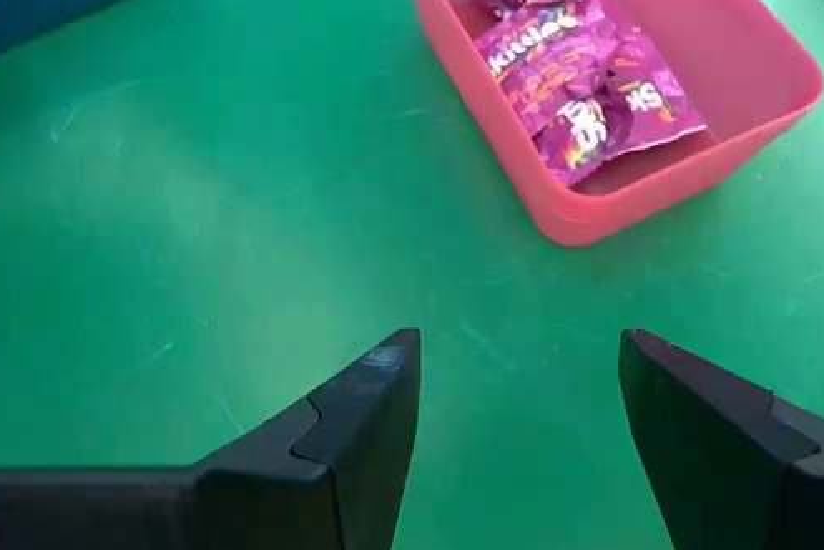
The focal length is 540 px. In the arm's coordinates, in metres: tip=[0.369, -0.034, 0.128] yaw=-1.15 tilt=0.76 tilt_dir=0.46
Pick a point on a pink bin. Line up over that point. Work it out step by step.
Pink bin: at (745, 68)
Where the gripper would land: (517, 429)
Gap right in the picture ≈ 0.108 m
Gap up in the picture ≈ 0.154 m
Picture right, in the arm's axes = (cos(yaw), sin(yaw)) = (cos(-1.15), sin(-1.15)) = (0.408, -0.913)
Picture up, in the arm's axes = (-sin(yaw), cos(yaw)) = (0.913, 0.408)
Move = gap right × picture right + gap up × picture up = 0.108 × (0.408, -0.913) + 0.154 × (0.913, 0.408) = (0.185, -0.036) m
Goal = tip + move = (0.369, -0.034) + (0.185, -0.036) = (0.554, -0.070) m
Length of the move = √(0.185² + (-0.036)²) = 0.188 m
Lined up before the move (within 0.02 m)? 0.188 ≥ 0.02, so no
